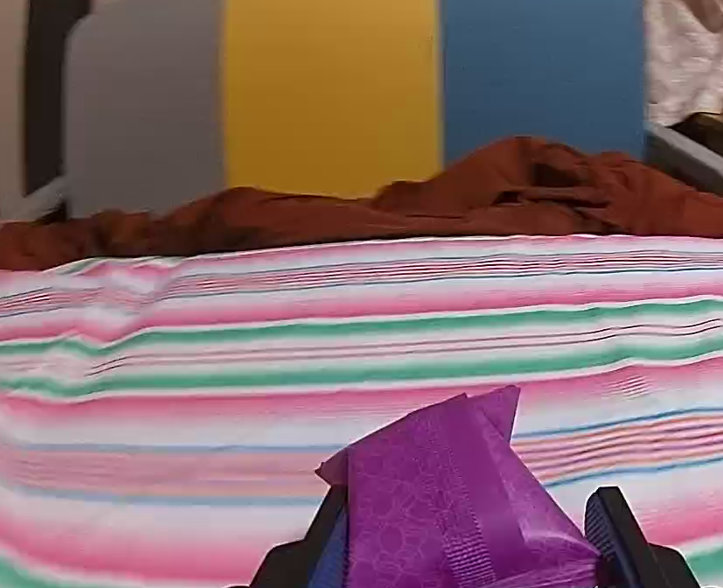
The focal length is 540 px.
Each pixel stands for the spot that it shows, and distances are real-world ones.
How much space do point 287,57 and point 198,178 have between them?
26.4 cm

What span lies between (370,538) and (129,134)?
1.02m

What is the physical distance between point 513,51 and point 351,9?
0.28 m

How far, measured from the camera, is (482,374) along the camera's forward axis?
26.6 centimetres

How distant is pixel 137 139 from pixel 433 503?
1007 millimetres

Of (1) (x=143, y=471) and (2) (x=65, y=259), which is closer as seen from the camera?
(1) (x=143, y=471)

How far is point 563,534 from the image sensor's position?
94 millimetres

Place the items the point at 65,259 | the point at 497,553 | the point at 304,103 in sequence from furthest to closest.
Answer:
1. the point at 304,103
2. the point at 65,259
3. the point at 497,553

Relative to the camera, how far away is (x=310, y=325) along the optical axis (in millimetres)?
322

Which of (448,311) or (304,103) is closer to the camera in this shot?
(448,311)

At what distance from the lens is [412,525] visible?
0.10m

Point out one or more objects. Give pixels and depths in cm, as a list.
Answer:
- purple packet (449, 514): 9.9 cm

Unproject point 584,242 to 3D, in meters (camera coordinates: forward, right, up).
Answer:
(0.391, 0.170, 0.042)

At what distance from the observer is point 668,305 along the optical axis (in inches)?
11.89

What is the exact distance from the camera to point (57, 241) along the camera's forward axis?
568mm

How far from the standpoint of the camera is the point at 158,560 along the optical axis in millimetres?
181

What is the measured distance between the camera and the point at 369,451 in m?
0.12

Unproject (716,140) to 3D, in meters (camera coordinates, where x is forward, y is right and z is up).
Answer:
(0.874, 0.682, 0.331)
